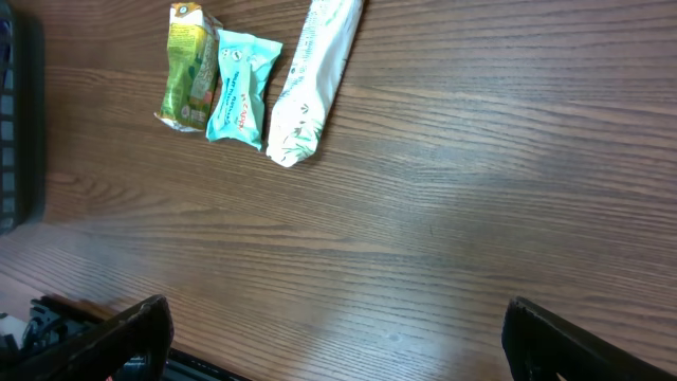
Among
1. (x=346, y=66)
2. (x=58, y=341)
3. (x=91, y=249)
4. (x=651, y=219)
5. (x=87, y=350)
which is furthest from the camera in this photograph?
(x=91, y=249)

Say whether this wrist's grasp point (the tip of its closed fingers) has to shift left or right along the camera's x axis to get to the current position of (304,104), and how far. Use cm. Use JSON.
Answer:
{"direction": "left", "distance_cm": 3.2}

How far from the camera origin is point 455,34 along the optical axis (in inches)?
13.03

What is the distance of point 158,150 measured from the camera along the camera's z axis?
0.461 metres

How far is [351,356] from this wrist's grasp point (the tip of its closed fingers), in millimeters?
322

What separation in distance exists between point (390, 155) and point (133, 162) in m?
0.360

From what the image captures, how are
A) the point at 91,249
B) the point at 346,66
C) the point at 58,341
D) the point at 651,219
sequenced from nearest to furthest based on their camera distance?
the point at 651,219 < the point at 346,66 < the point at 58,341 < the point at 91,249

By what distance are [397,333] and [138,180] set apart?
39.5cm

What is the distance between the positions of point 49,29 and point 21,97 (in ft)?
0.380

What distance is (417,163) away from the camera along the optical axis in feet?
1.143

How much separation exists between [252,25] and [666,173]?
1.418 ft

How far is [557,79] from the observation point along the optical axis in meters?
0.304

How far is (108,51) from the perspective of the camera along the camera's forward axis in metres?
0.483

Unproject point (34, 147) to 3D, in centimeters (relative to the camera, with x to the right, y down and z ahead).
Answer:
(-46.4, -6.4, 52.4)

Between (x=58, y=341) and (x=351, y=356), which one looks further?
(x=58, y=341)

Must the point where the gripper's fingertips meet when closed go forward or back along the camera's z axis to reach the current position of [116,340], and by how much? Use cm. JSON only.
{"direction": "back", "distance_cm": 2.2}

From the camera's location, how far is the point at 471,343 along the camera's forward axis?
33.6 cm

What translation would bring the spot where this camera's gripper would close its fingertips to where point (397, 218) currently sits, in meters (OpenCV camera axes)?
(0.064, -0.004, 0.262)

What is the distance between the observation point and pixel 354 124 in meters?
0.369

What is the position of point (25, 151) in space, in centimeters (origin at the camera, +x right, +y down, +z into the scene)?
(-46.7, -5.6, 51.2)

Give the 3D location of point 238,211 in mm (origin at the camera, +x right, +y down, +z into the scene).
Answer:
(-119, 27, 422)

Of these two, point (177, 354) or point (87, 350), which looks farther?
point (177, 354)

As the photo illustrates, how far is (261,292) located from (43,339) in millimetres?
315

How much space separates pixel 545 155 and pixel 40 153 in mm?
692

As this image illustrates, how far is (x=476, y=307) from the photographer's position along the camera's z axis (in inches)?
13.15

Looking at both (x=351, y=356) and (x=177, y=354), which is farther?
(x=177, y=354)

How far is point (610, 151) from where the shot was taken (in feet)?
0.963
